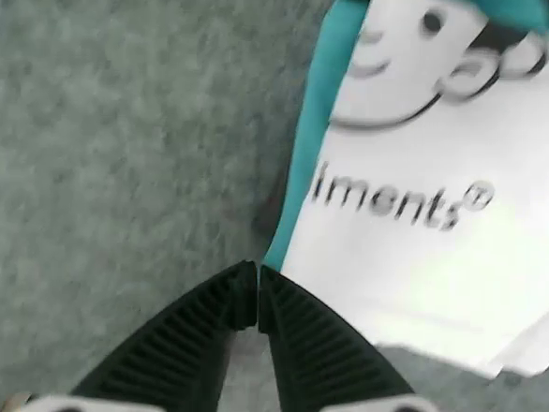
Please tell me the depth of point <472, 331> as seen from the camera. [cm] Tell me briefly.

21.7 cm, roughly.

Distance from camera: which is greater, point <39, 100> or point <450, 57>? Tell me briefly.

Point <39, 100> is farther.

Report the depth value at point <377, 188>. [cm] Tell me briefly.

It's 19.6 cm away.

Camera-to-point <262, 67> range, in cm? Tell me briefly.

It's about 21.8 cm away.

Work out how far point <291, 80> is from the camera's viewpoint. [cm] Tell me briefly.

Maybe 22.0 cm.

